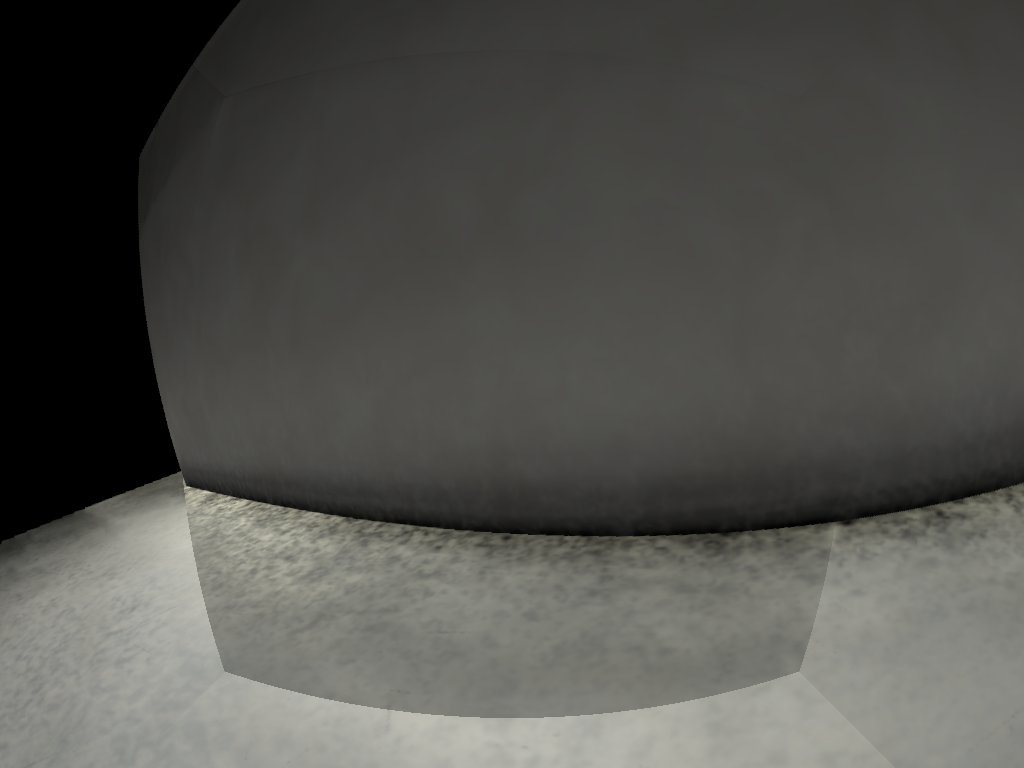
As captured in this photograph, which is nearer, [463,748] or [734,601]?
[463,748]

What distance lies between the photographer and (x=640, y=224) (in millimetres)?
833

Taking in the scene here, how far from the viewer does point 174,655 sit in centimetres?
66.3

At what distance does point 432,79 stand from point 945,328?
4.639 ft

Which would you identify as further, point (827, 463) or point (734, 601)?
point (827, 463)

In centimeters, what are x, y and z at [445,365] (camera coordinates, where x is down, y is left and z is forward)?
(-5.0, 18.0, 113.9)

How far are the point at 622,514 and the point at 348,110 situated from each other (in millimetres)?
1464

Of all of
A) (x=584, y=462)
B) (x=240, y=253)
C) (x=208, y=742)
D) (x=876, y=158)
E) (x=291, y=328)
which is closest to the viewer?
(x=208, y=742)

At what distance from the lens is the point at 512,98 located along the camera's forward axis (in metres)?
0.886

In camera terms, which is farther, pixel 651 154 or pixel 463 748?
pixel 651 154

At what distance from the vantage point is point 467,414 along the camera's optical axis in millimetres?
1140

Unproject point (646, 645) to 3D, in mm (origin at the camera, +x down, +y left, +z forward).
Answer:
(448, -231, 609)

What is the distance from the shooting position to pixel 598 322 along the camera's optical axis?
0.925m

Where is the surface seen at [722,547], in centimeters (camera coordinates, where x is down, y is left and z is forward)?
(36.7, -47.3, 82.7)

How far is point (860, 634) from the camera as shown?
432 millimetres

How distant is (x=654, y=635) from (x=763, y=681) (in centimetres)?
22.2

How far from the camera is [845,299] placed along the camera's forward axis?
0.665 metres

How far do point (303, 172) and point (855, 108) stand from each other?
5.368 feet

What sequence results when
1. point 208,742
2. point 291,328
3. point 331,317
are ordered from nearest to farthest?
1. point 208,742
2. point 331,317
3. point 291,328

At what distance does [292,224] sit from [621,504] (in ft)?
4.668

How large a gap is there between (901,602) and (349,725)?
0.963 metres

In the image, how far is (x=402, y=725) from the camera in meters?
0.514

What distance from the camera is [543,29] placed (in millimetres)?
802
